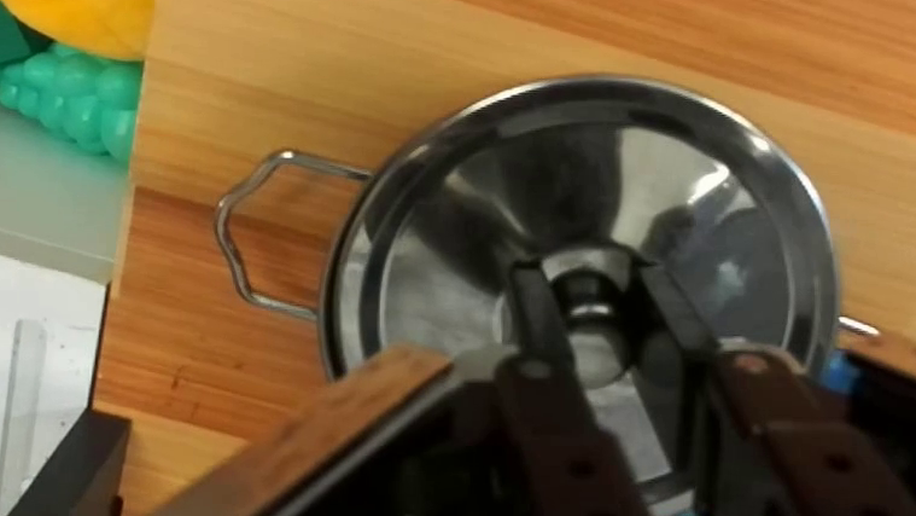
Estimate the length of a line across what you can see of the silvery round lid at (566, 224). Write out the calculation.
True size ≈ 9.5 cm
Endpoints: (347, 225), (825, 223)
Size in pixels = √((825 − 347)² + (225 − 223)²) = 478 px
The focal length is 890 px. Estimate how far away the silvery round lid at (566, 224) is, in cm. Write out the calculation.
Depth = focal length × true size / size in pixels = 890 × 9.5 / 478 = 17.7 cm
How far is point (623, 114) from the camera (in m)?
0.169
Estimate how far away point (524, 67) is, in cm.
19.3
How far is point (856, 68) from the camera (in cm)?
18.9
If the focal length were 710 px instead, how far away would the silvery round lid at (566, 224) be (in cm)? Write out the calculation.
Depth = focal length × true size / size in pixels = 710 × 9.5 / 478 = 14.1 cm
